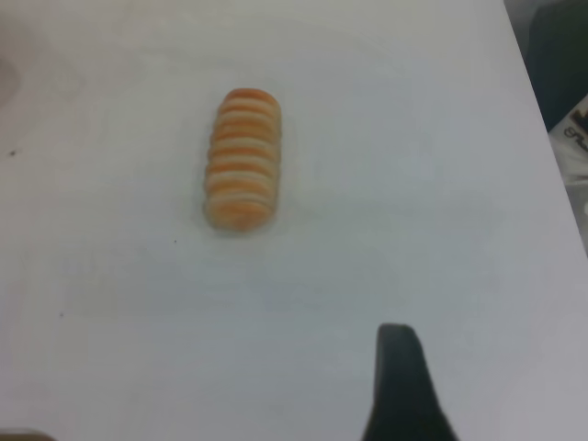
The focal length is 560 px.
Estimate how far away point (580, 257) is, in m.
0.49
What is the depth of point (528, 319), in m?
0.46
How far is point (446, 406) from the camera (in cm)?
41.5
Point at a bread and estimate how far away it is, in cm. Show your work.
Location: (242, 179)
Edges: (208, 157), (279, 162)
Span in the image = √((279 - 208)² + (162 - 157)²) = 71 px
Real span ≈ 6.1 cm
Distance from the camera = focal length · real span / span in the image = 560 · 6.1 / 71 = 48.1 cm
